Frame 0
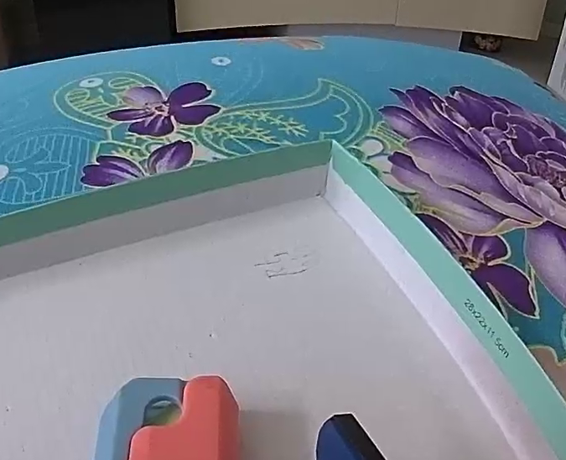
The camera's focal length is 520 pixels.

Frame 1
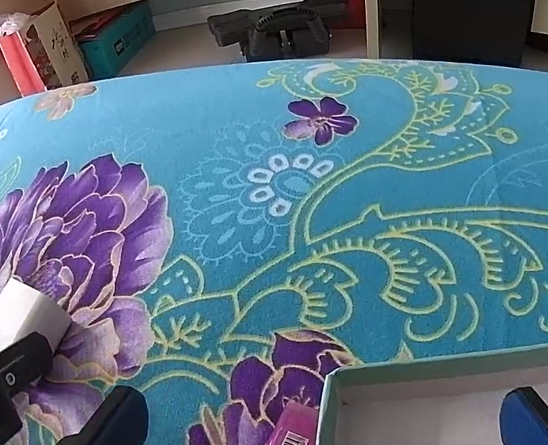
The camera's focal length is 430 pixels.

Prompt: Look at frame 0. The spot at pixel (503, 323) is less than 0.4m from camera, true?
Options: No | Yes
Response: Yes

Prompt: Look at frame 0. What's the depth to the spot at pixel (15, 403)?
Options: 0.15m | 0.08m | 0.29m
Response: 0.15m

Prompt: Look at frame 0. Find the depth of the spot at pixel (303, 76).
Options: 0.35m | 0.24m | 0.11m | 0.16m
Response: 0.35m

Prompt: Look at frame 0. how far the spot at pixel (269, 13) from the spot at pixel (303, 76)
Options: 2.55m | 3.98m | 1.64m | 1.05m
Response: 1.05m

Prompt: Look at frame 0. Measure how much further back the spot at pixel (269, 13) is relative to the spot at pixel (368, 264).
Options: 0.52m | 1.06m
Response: 1.06m

